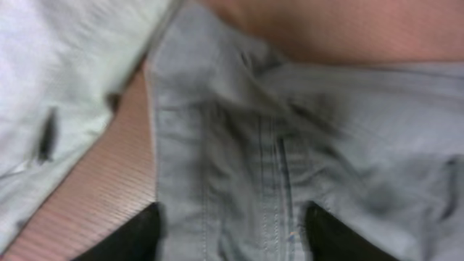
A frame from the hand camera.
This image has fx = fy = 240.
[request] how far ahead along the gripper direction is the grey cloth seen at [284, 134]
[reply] 3.8 inches
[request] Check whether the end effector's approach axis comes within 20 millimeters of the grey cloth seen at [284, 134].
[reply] No
